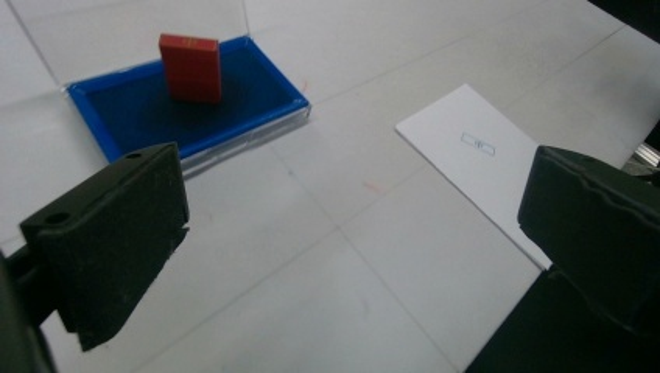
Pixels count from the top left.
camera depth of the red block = 19.6 centimetres.
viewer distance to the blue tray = 21.1 centimetres.
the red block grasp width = 3.4 centimetres.
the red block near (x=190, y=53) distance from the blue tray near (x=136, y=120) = 5.6 centimetres.
